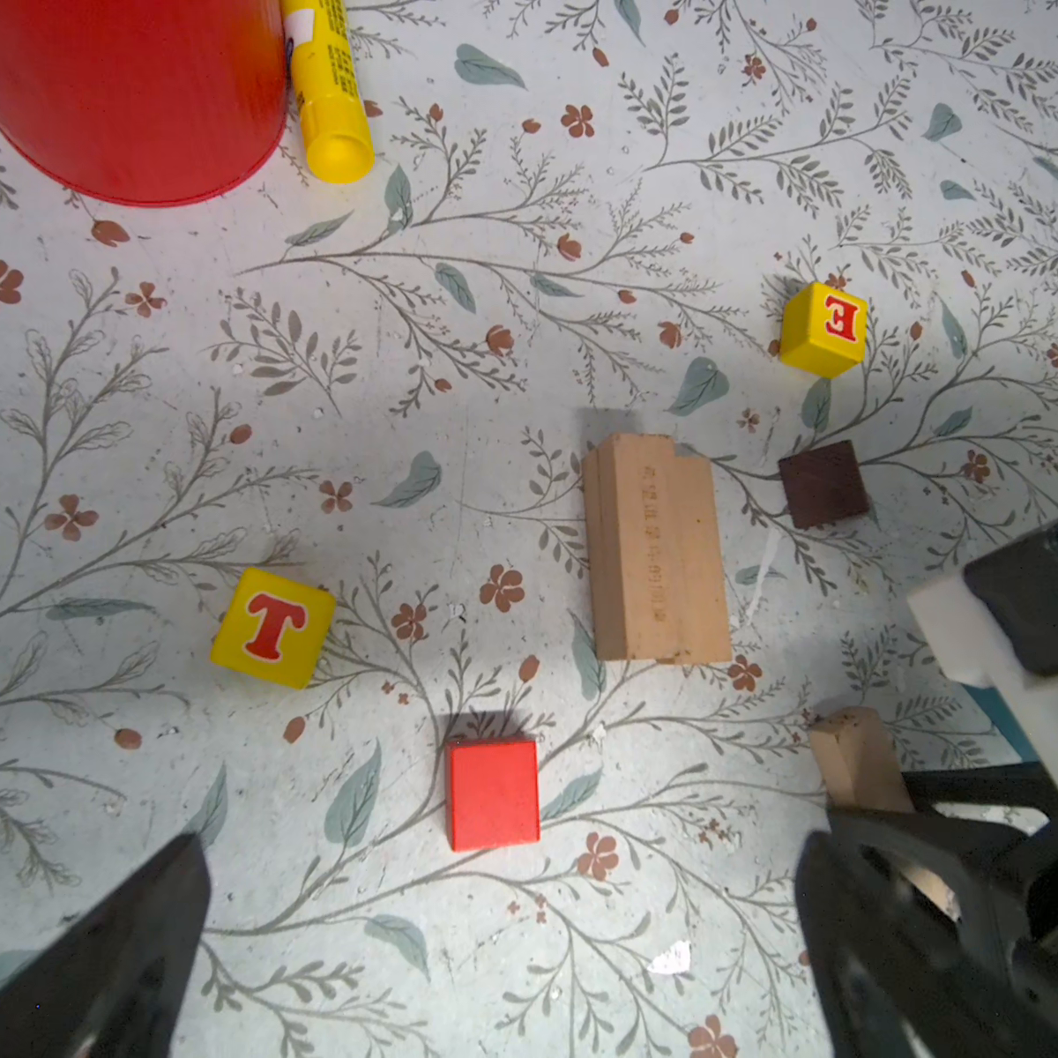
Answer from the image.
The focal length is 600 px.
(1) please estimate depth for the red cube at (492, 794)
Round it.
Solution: About 20 centimeters from the camera.
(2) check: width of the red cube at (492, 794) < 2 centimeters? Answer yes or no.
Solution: no
